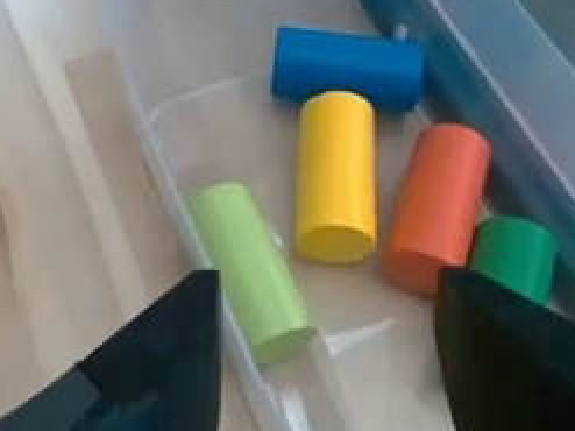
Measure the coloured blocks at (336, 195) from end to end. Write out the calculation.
True size ≈ 6.9 cm
Opposite edges: (336, 92), (336, 264)
Apparent size = 264 − 92 = 172 px
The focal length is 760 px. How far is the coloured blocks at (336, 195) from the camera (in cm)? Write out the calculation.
Distance = focal length × true size ÷ apparent size = 760 × 6.9 ÷ 172 = 30.5 cm
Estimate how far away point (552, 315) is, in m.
0.087
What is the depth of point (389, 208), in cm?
30.8
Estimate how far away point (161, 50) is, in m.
0.351
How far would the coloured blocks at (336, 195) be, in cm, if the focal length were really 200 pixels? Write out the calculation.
Distance = focal length × true size ÷ apparent size = 200 × 6.9 ÷ 172 = 8.0 cm
